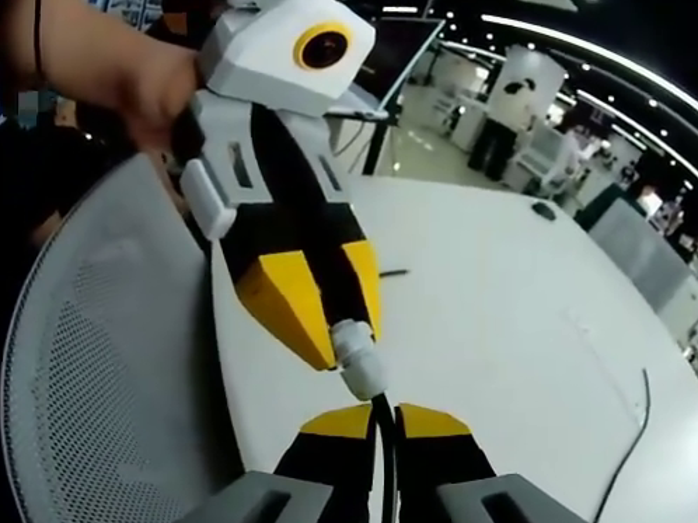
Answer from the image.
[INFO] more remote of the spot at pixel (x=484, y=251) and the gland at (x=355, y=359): spot at pixel (x=484, y=251)
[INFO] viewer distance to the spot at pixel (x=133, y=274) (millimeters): 227
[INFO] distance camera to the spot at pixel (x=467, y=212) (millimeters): 663
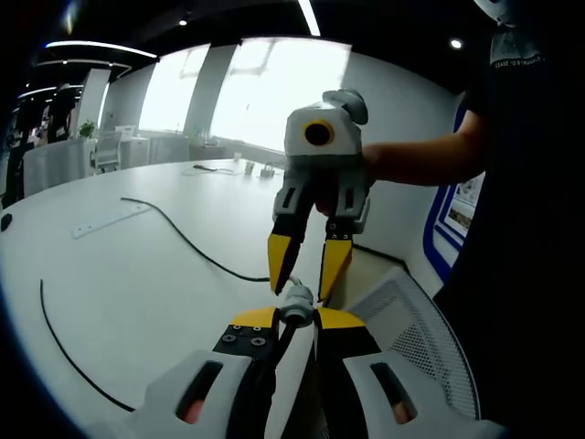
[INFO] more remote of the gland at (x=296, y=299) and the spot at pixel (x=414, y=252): spot at pixel (x=414, y=252)
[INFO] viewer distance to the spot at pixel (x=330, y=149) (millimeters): 174
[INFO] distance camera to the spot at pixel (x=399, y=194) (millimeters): 2221
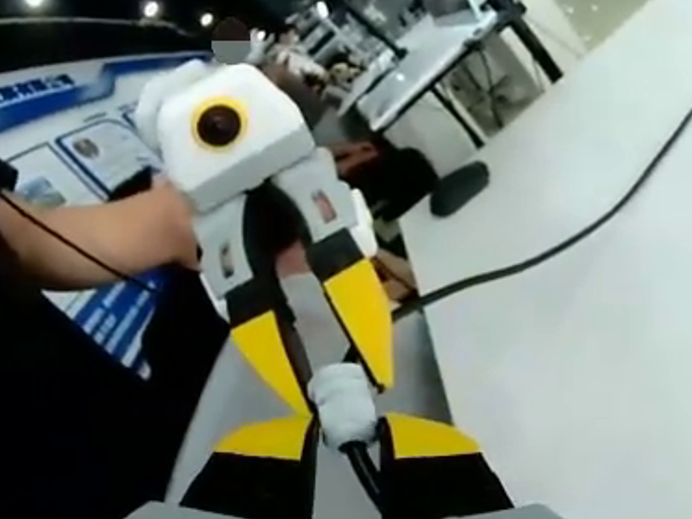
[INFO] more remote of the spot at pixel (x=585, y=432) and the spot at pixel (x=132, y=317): spot at pixel (x=132, y=317)
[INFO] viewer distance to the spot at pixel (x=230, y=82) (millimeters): 163
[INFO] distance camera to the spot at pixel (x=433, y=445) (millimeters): 89
